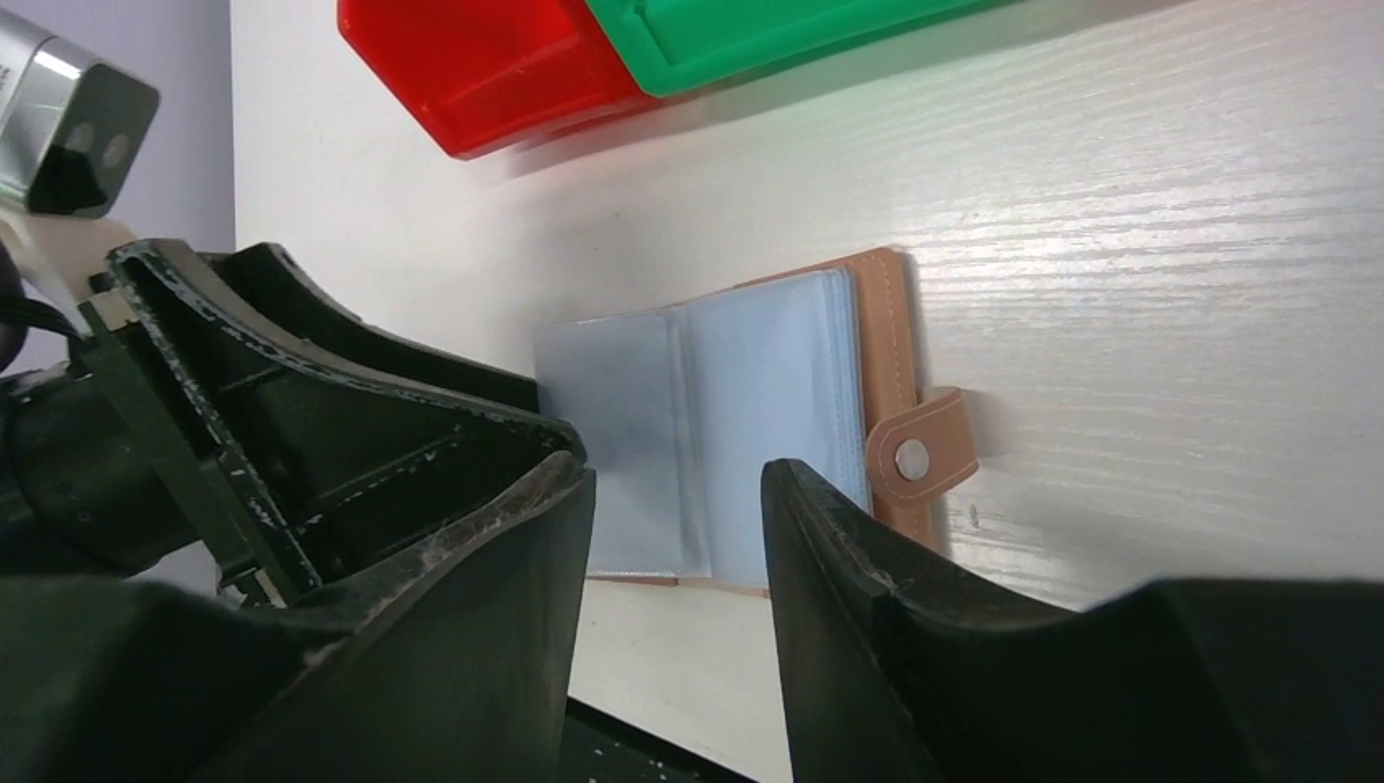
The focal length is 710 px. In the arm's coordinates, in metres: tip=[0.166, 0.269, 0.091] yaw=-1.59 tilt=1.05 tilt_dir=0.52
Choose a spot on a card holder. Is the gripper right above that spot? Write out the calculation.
Card holder: pixel (767, 408)
Spot straight below the gripper: (852, 446)
Error right in the image ≈ -0.031 m
Error up in the image ≈ 0.009 m
Image right, in the arm's axes = (cos(yaw), sin(yaw)) = (cos(-1.59), sin(-1.59)) = (-0.019, -1.000)
Image up, in the arm's axes = (-sin(yaw), cos(yaw)) = (1.000, -0.019)
Move = error right × image right + error up × image up = -0.031 × (-0.019, -1.000) + 0.009 × (1.000, -0.019) = (0.010, 0.031) m
Goal = tip + move = (0.166, 0.269) + (0.010, 0.031) = (0.176, 0.300) m
Length of the move = √(0.010² + 0.031²) = 0.033 m
Lined up (within 0.02 m)? 0.033 ≥ 0.02, so no
